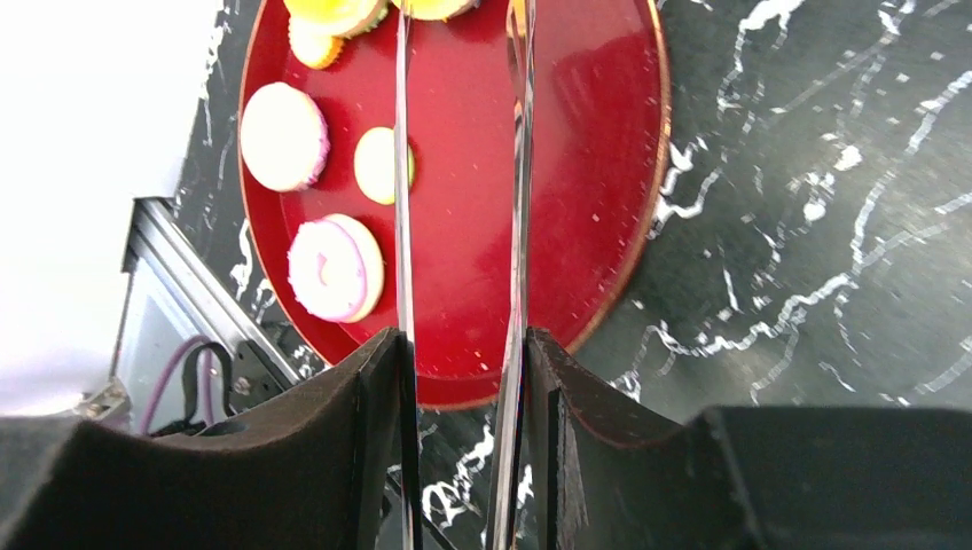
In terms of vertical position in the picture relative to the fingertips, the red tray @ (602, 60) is further up.
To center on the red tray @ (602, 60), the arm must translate right.
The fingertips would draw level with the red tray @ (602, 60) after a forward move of 0.143 meters.
